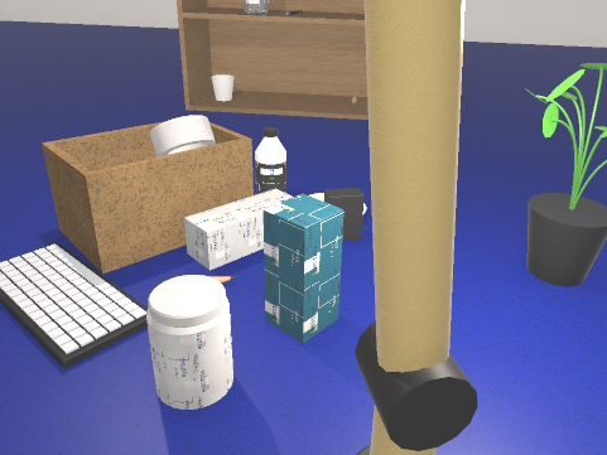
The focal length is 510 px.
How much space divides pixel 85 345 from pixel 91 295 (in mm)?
113

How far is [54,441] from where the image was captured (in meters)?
0.556

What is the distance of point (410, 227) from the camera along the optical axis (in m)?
0.319

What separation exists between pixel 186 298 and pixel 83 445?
7.13 inches

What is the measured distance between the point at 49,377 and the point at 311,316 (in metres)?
0.325

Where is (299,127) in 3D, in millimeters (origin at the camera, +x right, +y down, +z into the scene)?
(-12, -318, 1611)

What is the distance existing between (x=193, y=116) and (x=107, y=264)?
29.4cm

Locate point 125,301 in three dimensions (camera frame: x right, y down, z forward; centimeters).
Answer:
(-25.4, 10.6, 74.6)

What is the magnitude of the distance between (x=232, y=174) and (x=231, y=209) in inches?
3.21

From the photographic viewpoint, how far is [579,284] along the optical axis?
82.4cm

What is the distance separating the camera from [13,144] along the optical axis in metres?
1.415

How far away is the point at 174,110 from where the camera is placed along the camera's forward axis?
1774 millimetres

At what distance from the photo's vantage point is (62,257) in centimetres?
85.4

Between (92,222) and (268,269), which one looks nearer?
(268,269)

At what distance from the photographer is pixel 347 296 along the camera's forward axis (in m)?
0.790

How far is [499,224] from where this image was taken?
39.98 inches

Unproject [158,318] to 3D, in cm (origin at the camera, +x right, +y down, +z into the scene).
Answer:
(-15.0, 9.4, 54.1)

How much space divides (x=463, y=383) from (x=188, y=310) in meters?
0.292

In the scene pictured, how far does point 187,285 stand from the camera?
58.2 centimetres
